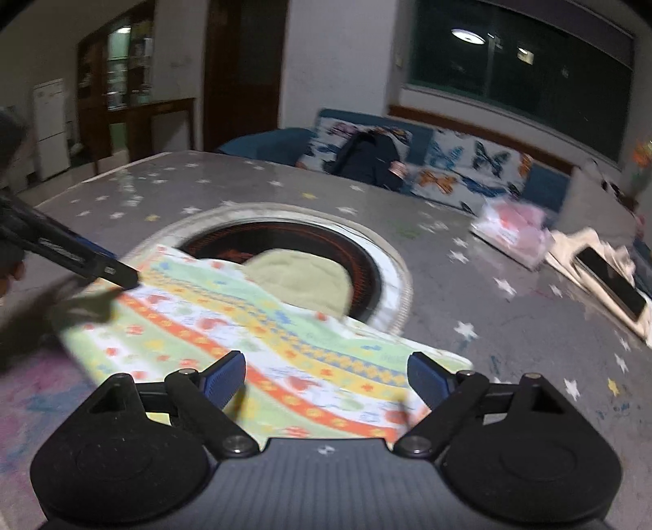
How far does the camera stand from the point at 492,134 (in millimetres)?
1674

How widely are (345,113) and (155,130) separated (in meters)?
2.122

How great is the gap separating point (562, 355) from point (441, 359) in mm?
160

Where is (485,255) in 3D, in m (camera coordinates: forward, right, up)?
(0.381, 0.222, 0.037)

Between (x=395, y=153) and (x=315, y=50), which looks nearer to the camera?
(x=395, y=153)

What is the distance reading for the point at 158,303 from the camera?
0.218 metres

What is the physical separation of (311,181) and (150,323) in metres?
0.420

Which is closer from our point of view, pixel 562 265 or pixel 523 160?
pixel 562 265

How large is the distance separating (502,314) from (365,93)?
1947mm

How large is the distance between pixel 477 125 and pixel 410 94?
0.605m

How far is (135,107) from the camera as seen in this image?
1743 millimetres

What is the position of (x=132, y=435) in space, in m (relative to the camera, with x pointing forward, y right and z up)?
(0.050, -0.042, -0.033)

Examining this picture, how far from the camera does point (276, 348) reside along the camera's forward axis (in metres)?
0.200

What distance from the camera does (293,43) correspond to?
1674 millimetres

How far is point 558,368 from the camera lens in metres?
0.217

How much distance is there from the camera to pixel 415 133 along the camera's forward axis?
5.237ft

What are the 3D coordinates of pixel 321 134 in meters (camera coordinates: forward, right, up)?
(1.729, -0.026, 0.915)

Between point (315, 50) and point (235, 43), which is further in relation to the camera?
point (235, 43)

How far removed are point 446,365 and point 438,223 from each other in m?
0.307

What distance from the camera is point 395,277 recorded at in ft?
1.034

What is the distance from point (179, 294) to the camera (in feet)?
0.759

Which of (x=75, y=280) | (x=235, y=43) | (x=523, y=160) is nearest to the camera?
(x=75, y=280)

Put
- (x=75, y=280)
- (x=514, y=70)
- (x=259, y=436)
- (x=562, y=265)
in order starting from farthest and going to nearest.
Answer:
(x=514, y=70) → (x=562, y=265) → (x=75, y=280) → (x=259, y=436)
